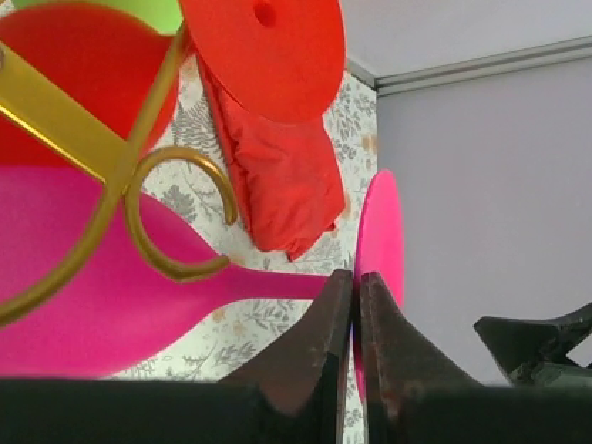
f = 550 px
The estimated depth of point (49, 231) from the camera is 7 in.
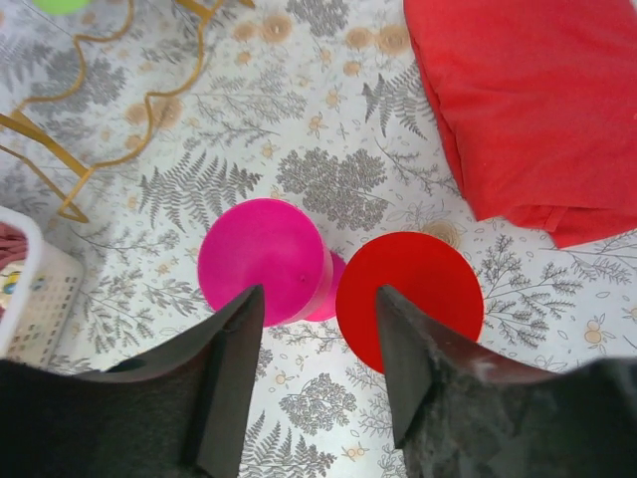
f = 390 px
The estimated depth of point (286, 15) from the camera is 19 in.
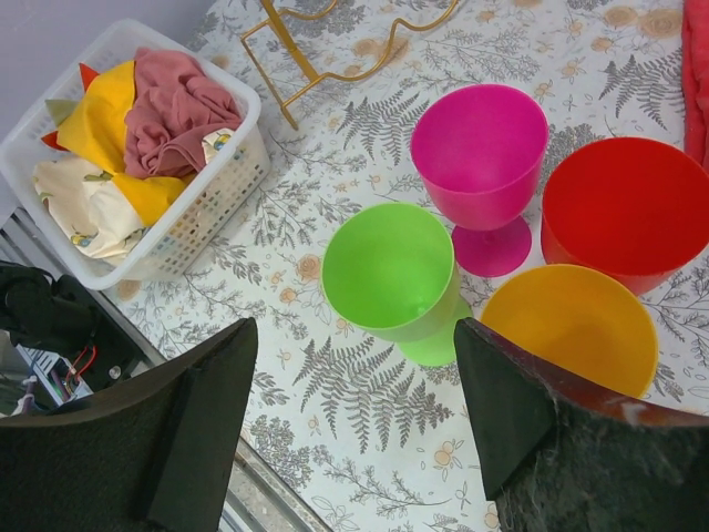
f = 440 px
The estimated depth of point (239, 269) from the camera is 20 in.
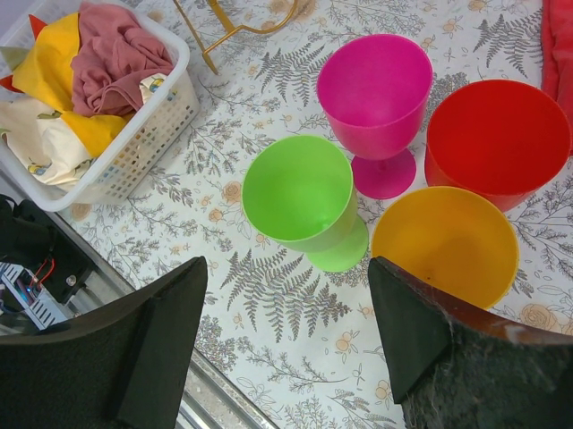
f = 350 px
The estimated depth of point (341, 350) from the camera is 14 in.
